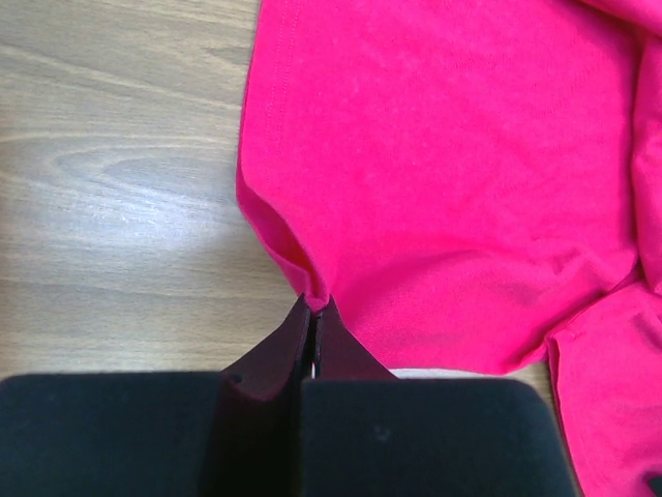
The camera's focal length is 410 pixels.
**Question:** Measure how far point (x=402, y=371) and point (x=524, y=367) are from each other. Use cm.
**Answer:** 8.8 cm

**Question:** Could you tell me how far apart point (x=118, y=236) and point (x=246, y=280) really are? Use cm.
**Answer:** 7.4 cm

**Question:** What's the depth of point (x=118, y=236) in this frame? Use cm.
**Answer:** 22.2 cm

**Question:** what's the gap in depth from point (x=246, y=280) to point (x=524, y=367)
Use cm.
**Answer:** 3.7 cm

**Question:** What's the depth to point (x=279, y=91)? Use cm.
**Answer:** 23.9 cm

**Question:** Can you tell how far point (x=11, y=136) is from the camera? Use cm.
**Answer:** 20.8 cm

